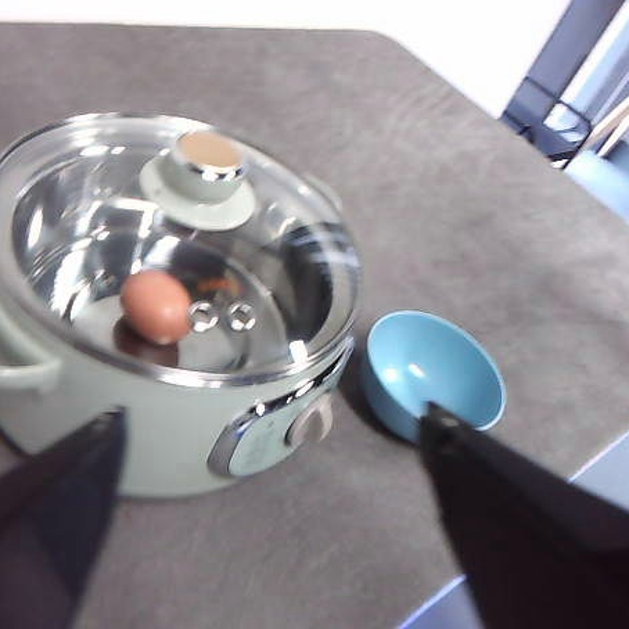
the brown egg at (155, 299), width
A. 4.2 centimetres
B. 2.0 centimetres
A. 4.2 centimetres
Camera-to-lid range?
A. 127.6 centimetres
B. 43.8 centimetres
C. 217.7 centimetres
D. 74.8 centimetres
B. 43.8 centimetres
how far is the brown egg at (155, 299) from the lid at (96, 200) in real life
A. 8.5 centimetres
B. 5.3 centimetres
A. 8.5 centimetres
